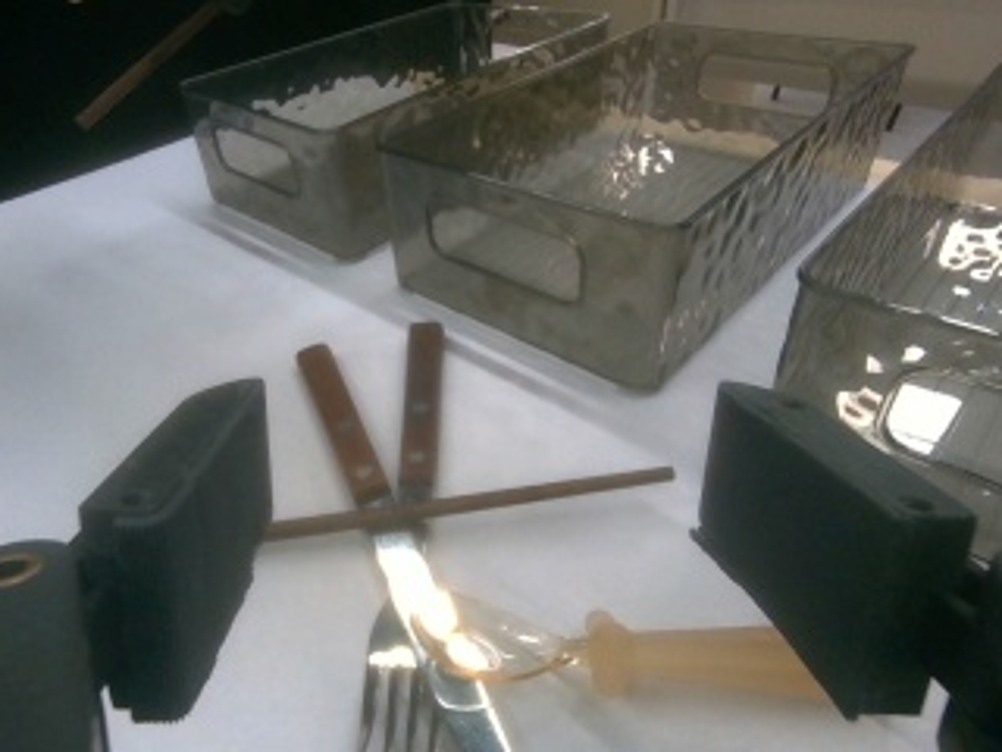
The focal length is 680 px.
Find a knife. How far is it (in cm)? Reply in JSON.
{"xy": [461, 694], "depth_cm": 19.0}
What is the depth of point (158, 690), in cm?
7.0
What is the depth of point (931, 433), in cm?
19.6
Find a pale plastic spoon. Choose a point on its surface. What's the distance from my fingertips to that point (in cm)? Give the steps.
Where the fingertips would meet: at (478, 416), depth ≈ 11.2 cm
Pale plastic spoon: at (486, 647), depth ≈ 20.0 cm
Ahead = object depth − fingertip depth = 20.0 − 11.2 = 8.8 cm
Right of the fingertips ≈ 1.0 cm
Down from the fingertips ≈ 7.3 cm
Total distance = √(ahead² + right² + down²) = √(8.8² + 1.0² + 7.3²) = 11.5 cm
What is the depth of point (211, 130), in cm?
41.5
